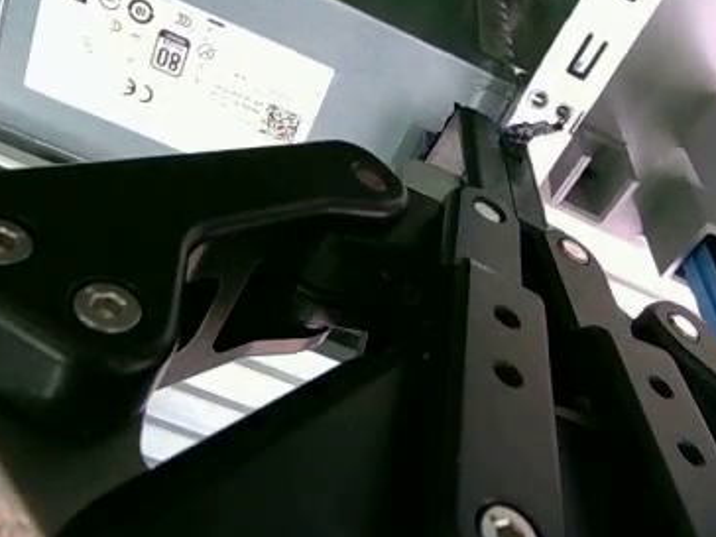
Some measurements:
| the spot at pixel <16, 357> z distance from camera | 0.07 meters |
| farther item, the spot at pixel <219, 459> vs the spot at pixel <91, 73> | the spot at pixel <91, 73> |
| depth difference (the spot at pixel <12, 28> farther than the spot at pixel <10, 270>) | 0.13 meters |
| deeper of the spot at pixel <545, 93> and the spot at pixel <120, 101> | the spot at pixel <120, 101> |
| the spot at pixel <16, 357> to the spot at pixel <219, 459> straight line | 0.02 meters |
